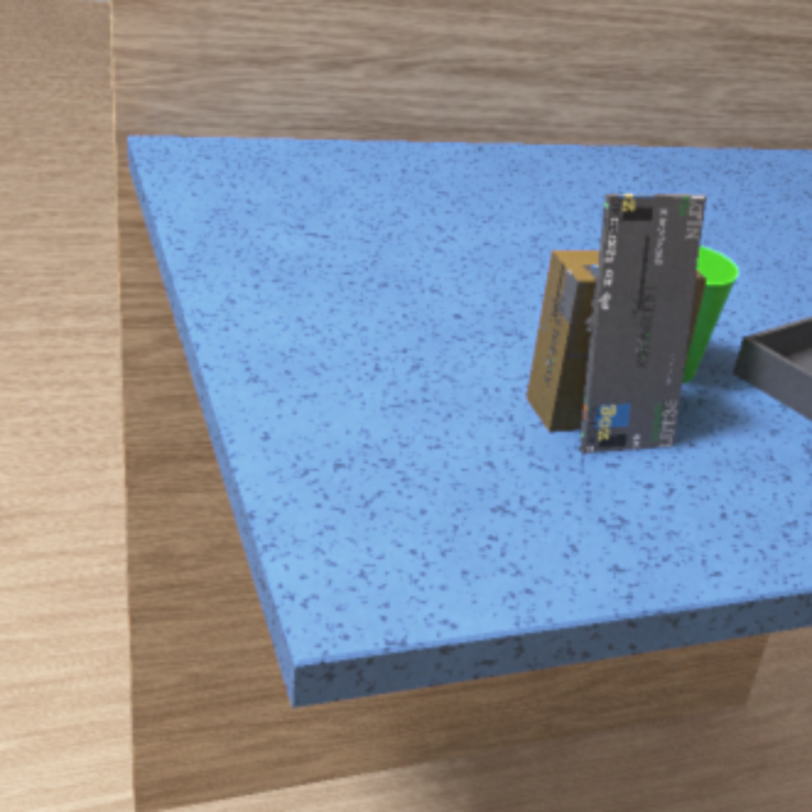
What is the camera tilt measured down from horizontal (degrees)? 31°
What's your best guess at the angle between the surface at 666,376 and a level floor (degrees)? 78°
